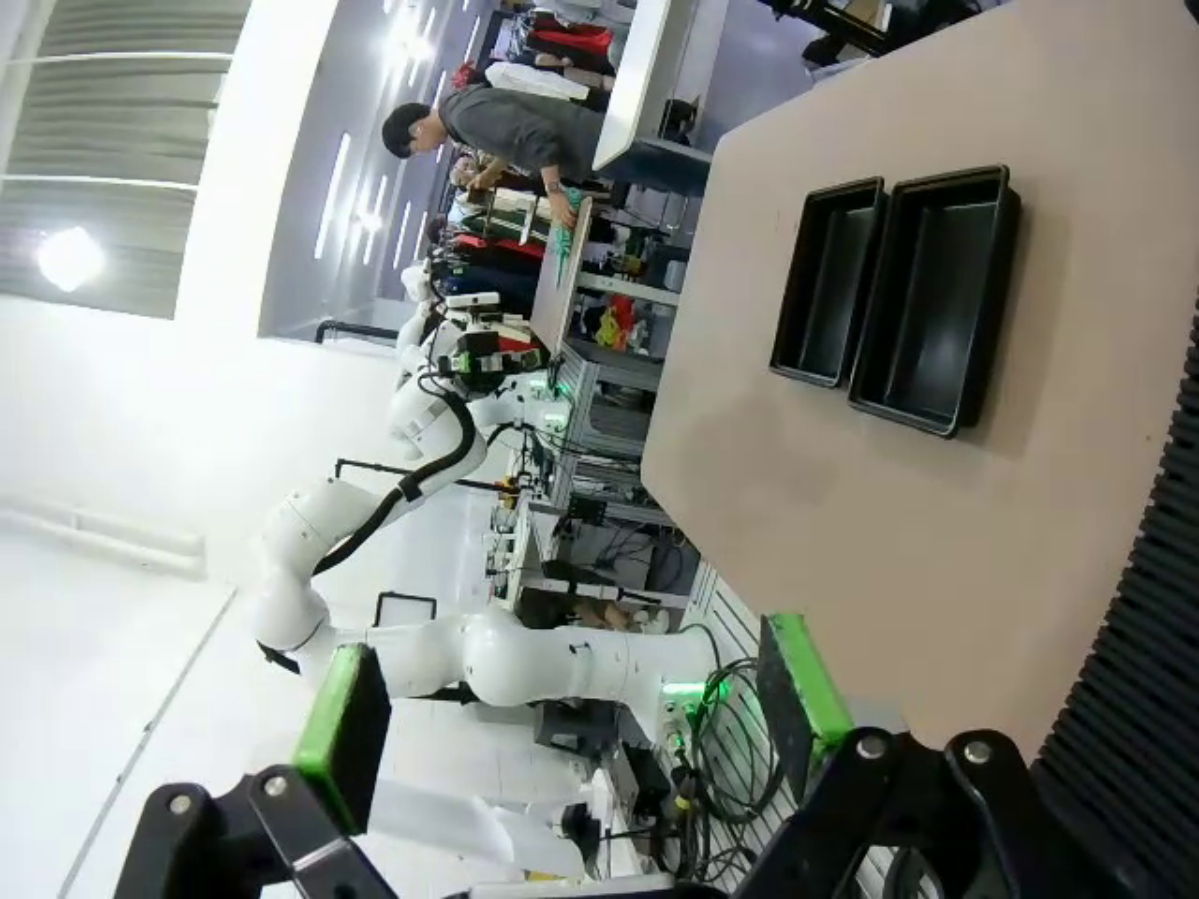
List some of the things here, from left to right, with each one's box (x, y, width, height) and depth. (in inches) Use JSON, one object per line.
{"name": "black plastic tray", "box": [770, 178, 116, 210], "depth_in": 25.0}
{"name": "black plastic tray", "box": [849, 167, 172, 271], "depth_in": 18.6}

